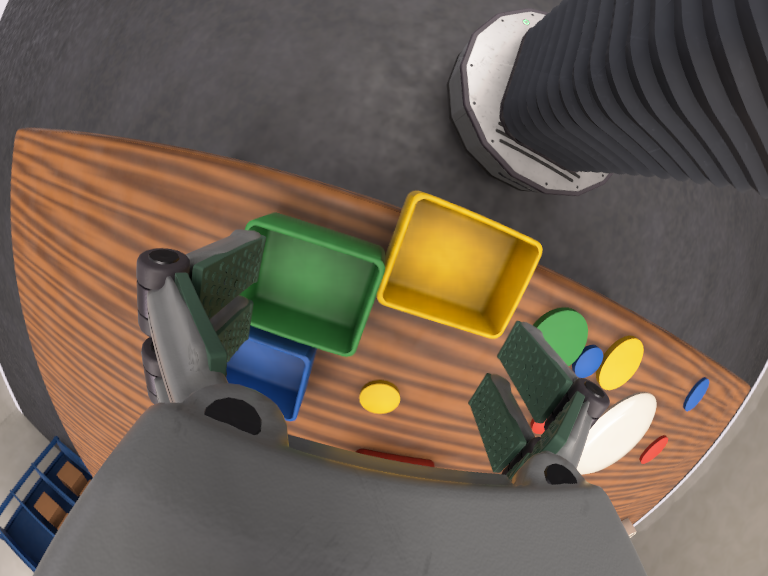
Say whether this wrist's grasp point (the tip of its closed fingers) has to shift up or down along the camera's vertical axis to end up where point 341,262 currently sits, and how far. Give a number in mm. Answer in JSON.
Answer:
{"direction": "up", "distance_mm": 39}

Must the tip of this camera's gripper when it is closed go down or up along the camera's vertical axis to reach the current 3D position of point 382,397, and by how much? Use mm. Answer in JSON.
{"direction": "down", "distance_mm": 87}

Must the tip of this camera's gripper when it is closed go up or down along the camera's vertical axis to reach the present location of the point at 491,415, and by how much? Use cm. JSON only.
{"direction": "down", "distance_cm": 3.7}

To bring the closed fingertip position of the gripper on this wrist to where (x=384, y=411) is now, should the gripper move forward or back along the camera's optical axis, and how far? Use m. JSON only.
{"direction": "forward", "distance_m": 0.158}

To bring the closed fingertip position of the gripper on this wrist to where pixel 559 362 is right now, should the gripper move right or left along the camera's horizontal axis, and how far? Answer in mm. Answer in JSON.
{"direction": "right", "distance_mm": 66}

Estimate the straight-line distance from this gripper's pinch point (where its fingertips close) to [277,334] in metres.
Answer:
0.116

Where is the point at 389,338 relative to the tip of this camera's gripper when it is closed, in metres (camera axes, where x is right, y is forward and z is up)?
(0.007, 0.136, -0.026)

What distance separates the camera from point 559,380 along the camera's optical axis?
0.284 ft

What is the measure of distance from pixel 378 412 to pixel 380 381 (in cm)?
3.8

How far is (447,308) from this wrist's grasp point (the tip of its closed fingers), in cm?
11.6

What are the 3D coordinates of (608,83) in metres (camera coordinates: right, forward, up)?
(0.313, 0.265, 0.285)

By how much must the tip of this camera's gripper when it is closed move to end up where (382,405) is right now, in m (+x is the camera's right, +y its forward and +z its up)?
(0.001, 0.152, -0.097)

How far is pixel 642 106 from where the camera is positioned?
235 mm

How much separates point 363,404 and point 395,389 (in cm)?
3.7

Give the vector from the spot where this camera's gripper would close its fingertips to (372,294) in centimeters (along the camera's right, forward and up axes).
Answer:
(-0.6, 7.3, 1.4)

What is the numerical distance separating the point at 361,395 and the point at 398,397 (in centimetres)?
3.6

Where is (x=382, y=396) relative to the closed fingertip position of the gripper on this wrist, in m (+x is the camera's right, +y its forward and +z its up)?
(0.001, 0.148, -0.086)

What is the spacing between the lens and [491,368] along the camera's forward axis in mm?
277

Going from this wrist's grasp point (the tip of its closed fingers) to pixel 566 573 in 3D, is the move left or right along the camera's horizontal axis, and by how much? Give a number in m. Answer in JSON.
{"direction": "right", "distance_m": 0.026}

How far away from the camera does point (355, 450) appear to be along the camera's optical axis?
0.320 meters
